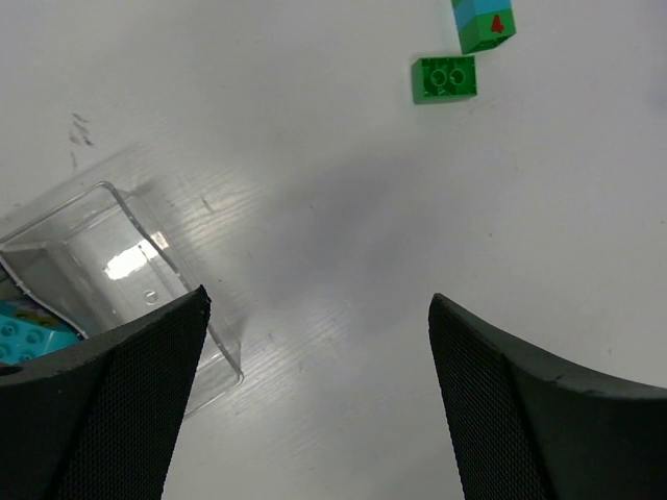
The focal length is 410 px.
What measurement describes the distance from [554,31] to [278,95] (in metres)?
0.25

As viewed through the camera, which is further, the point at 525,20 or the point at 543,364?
the point at 525,20

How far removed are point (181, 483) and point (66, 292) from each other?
188 millimetres

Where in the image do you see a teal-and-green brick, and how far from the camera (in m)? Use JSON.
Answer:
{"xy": [485, 23], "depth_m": 0.316}

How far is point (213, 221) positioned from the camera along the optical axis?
32.8 centimetres

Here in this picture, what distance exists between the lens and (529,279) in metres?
0.38

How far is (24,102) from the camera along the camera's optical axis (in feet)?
0.97

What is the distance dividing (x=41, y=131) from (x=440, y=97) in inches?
12.06

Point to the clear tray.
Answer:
(99, 224)

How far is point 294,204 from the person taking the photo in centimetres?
33.7

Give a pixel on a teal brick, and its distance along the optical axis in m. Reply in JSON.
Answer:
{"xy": [26, 339], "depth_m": 0.274}

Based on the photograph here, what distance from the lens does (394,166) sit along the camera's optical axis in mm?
347

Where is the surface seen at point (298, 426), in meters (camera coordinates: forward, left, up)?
(0.357, 0.030, -0.153)

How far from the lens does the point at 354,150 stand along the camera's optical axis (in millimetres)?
340

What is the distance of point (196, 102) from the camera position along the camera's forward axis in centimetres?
31.6

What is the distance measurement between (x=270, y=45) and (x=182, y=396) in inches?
11.21

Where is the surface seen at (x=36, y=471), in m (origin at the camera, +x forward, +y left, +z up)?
(0.068, 0.049, -0.037)

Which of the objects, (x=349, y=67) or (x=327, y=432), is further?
(x=327, y=432)

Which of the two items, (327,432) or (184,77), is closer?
(184,77)

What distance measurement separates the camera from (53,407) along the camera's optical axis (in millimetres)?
69

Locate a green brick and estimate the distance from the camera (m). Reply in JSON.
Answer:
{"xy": [445, 78], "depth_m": 0.324}
